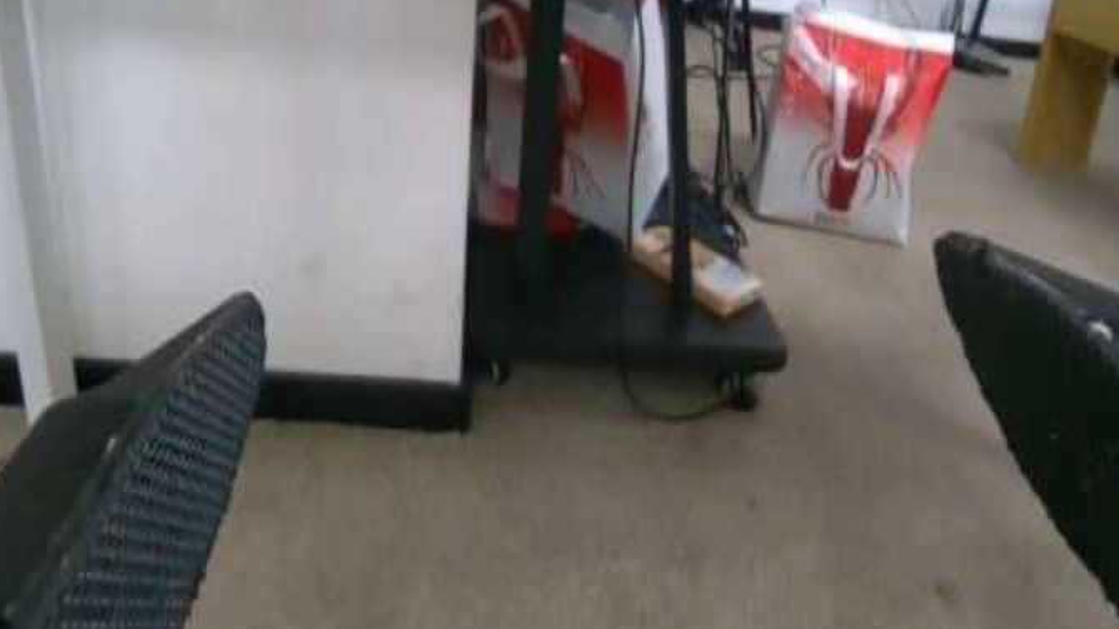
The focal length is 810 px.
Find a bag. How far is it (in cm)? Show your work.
Pixel: (863, 80)
Opposite edges: (770, 105), (921, 139)
Span in pixels = sqrt((921 - 770)^2 + (139 - 105)^2) = 155 px
Physical span: about 27.1 cm
Depth = focal length * physical span / span in pixels = 810 * 27.1 / 155 = 141.6 cm
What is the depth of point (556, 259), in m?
1.151
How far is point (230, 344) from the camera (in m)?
0.107
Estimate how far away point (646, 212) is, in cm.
112.2
